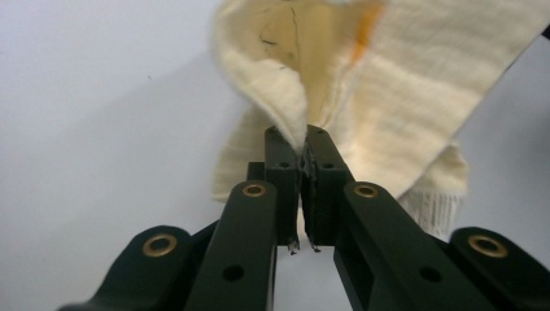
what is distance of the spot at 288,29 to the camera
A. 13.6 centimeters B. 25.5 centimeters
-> A
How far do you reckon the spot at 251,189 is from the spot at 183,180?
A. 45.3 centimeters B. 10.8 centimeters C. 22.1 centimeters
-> B
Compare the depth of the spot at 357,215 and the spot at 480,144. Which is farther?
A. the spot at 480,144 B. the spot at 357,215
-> A
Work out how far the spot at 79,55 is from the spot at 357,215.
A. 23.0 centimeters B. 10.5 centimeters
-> A
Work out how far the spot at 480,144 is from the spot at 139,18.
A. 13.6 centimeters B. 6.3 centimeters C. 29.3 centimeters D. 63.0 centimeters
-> C
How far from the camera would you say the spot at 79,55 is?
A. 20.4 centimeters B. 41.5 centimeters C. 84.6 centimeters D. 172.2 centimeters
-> A
